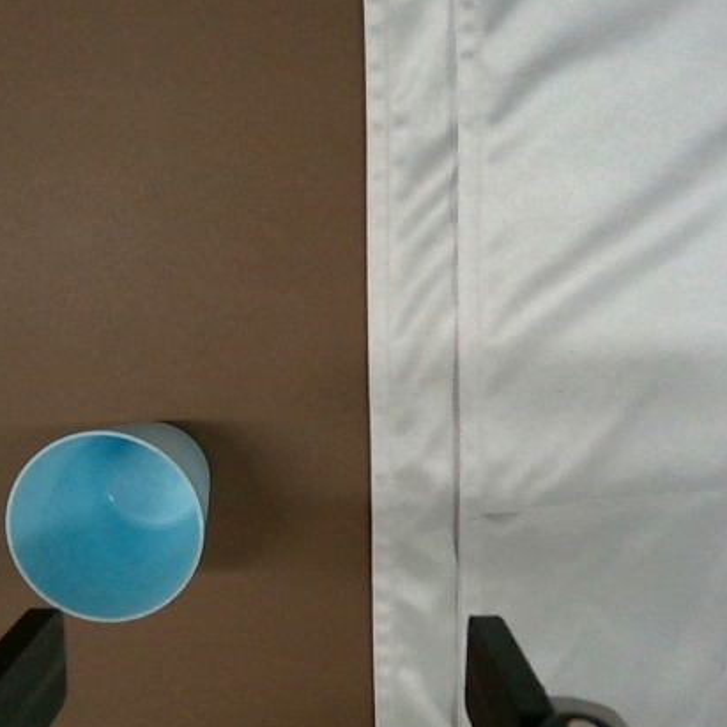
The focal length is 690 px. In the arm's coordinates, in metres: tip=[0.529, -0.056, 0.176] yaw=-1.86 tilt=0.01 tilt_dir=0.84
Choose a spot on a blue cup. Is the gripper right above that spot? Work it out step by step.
Blue cup: pixel (105, 512)
Spot straight below the gripper: (292, 480)
Error right in the image ≈ -0.093 m
Error up in the image ≈ -0.012 m
Image right, in the arm's axes = (cos(yaw), sin(yaw)) = (cos(-1.86), sin(-1.86)) = (-0.285, -0.958)
Image up, in the arm's axes = (-sin(yaw), cos(yaw)) = (0.958, -0.285)
Move = error right × image right + error up × image up = -0.093 × (-0.285, -0.958) + (-0.012) × (0.958, -0.285) = (0.015, 0.093) m
Goal = tip + move = (0.529, -0.056) + (0.015, 0.093) = (0.544, 0.037) m
Distance to move = √(0.015² + 0.093²) = 0.094 m
Lined up (within 0.02 m)? 0.094 ≥ 0.02, so no
